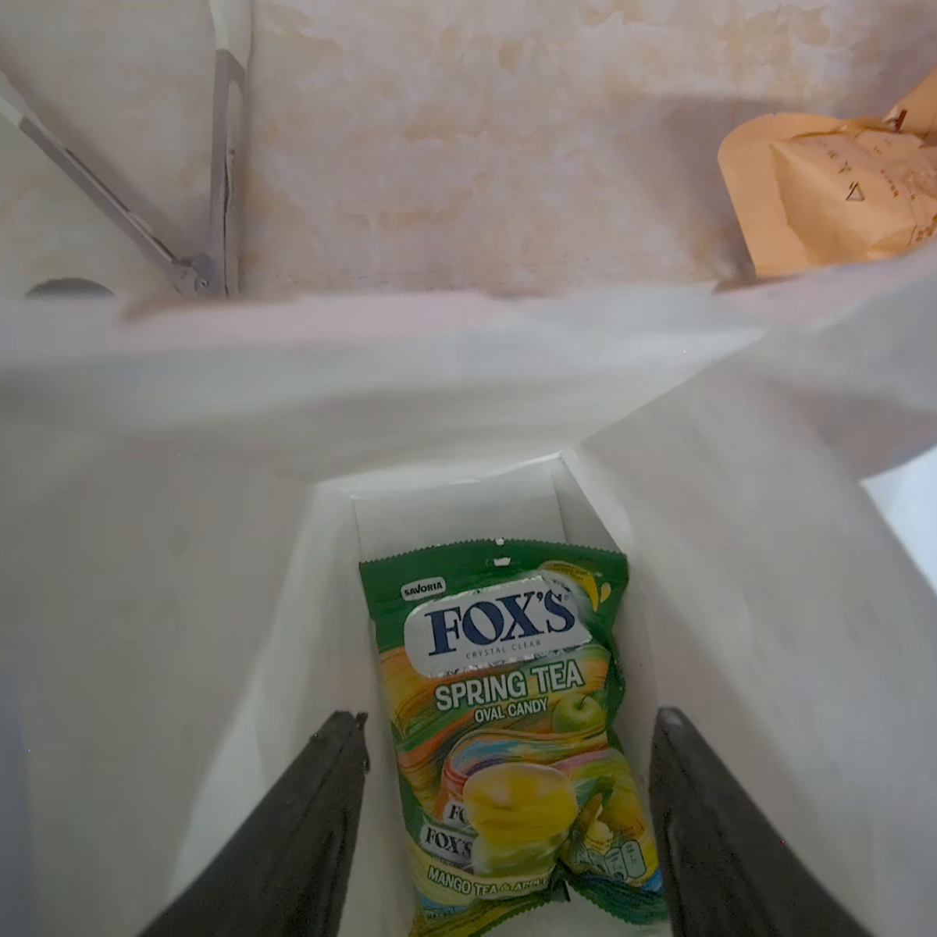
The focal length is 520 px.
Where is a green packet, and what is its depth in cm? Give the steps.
Location: (526, 817)
Opposite edges: (395, 750), (611, 726)
Apparent size = √((611 - 395)² + (750 - 726)²) = 217 px
True size ≈ 10.3 cm
Depth = focal length · true size / apparent size = 520 · 10.3 / 217 = 24.7 cm
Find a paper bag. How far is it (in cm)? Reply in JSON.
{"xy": [844, 190], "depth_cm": 24.8}
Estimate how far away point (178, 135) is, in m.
0.303
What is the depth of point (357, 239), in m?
0.305
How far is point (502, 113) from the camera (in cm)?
32.2
